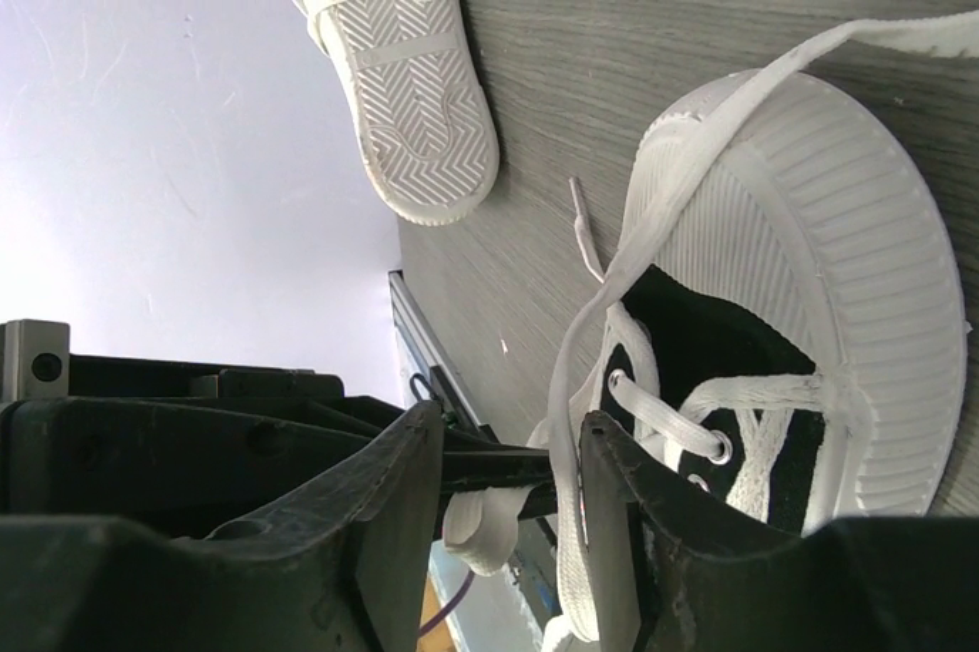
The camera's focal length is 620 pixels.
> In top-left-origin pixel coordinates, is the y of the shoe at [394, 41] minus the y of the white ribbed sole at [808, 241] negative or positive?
negative
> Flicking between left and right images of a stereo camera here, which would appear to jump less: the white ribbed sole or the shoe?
the shoe
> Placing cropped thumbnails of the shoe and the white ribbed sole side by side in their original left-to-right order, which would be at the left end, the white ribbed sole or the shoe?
the shoe
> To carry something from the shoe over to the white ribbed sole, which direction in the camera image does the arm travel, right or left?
right
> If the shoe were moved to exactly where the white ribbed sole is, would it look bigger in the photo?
yes
